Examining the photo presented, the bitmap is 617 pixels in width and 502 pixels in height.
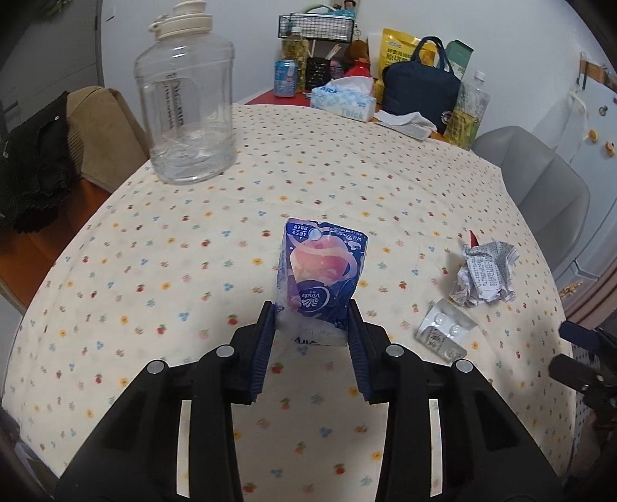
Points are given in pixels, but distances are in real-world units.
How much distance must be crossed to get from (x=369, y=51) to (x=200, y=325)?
3.183 ft

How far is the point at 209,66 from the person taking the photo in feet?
0.584

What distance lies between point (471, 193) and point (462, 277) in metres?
0.259

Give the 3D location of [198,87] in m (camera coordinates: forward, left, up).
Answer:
(0.188, 0.116, 0.169)

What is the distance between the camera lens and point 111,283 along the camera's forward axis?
0.516ft

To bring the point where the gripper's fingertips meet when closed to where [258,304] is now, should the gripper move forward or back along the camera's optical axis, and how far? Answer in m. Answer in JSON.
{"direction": "forward", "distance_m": 0.038}

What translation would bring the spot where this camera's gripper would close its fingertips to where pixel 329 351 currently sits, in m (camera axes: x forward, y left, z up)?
(0.020, -0.015, -0.036)

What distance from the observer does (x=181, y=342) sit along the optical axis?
0.140 meters

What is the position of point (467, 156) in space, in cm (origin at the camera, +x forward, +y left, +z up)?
(44.8, -38.6, 22.0)

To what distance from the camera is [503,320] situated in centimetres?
17.4

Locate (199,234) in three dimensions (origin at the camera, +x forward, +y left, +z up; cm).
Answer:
(20.8, 10.3, 1.2)

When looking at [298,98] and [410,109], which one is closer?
[410,109]

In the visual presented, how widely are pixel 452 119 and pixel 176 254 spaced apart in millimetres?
672

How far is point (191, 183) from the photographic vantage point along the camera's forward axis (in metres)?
0.259

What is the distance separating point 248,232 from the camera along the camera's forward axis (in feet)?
0.704

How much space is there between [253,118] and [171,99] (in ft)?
0.864

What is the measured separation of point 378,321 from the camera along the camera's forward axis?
0.554 feet

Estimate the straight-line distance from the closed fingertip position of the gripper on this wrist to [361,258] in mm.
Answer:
42

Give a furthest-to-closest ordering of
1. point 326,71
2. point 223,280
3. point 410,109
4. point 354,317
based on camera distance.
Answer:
point 326,71, point 410,109, point 223,280, point 354,317

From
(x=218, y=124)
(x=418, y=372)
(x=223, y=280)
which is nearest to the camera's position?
(x=418, y=372)

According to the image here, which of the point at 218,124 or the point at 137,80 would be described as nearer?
the point at 137,80

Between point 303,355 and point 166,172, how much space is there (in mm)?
256

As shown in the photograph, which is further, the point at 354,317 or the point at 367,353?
the point at 354,317

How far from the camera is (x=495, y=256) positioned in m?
0.173

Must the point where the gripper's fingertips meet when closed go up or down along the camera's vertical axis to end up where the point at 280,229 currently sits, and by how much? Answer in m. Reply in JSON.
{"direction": "up", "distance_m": 0.051}

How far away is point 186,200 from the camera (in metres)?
0.238

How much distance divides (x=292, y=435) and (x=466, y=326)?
165 mm
